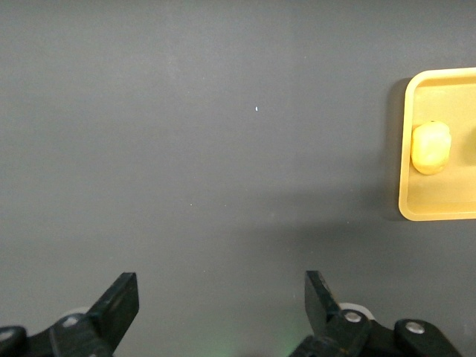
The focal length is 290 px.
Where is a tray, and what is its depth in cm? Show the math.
Location: (442, 94)
Edges: (437, 70), (437, 219)
Size in pixels = 219 − 70 = 149 px
Physical size ≈ 26.4 cm
Depth = focal length × physical size / size in pixels = 290 × 26.4 / 149 = 51.4 cm
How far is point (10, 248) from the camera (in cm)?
60.1
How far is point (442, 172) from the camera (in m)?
0.534
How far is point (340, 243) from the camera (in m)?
0.574
